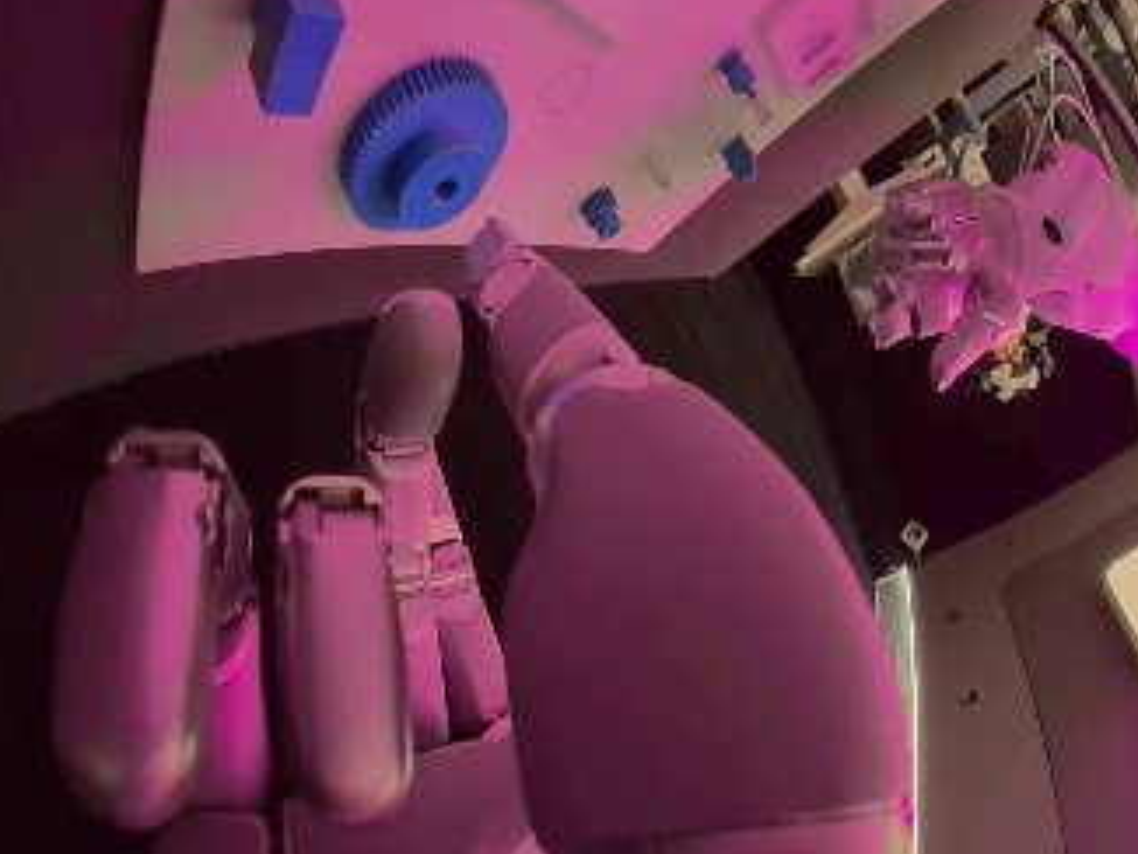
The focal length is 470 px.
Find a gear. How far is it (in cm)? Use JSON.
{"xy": [425, 145], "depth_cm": 13.4}
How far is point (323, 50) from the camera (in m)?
0.078
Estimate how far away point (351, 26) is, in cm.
9.8
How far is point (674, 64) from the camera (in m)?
0.180
